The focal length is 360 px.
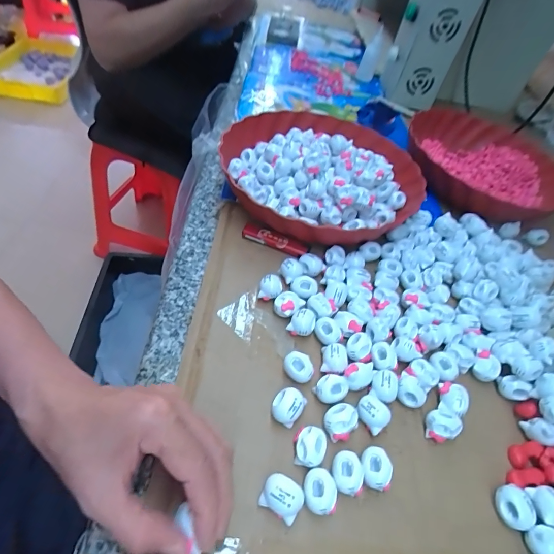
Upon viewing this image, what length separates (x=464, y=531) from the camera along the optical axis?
246 mm

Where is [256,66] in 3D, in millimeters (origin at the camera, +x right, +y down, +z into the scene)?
(-41, -416, 715)

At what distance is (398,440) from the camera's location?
279 millimetres

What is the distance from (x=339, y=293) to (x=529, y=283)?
204mm

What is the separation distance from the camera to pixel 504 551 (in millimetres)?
242

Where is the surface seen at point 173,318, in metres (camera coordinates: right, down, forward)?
(-0.094, 0.037, 0.327)

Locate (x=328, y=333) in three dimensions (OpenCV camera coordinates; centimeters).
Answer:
(4.6, 4.9, 31.8)

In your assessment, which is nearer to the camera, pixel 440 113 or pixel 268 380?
pixel 268 380

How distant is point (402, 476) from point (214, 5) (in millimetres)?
776

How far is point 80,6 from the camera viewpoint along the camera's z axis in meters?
0.649

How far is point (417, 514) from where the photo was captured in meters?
0.248

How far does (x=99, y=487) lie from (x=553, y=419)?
0.317 metres

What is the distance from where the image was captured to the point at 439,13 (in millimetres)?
594

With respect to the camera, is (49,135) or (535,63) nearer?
(535,63)

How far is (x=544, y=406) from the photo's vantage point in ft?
0.936

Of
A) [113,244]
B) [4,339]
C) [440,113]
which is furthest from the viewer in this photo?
[113,244]

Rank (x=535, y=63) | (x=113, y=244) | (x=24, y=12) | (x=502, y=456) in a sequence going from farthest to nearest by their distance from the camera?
(x=24, y=12), (x=113, y=244), (x=535, y=63), (x=502, y=456)

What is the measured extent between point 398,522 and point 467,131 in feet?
1.941

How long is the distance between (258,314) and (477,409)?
0.205 m

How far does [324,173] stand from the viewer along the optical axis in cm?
39.6

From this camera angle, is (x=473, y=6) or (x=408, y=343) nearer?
(x=408, y=343)

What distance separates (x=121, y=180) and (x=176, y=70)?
2.195 feet

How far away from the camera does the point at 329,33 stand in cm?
91.6
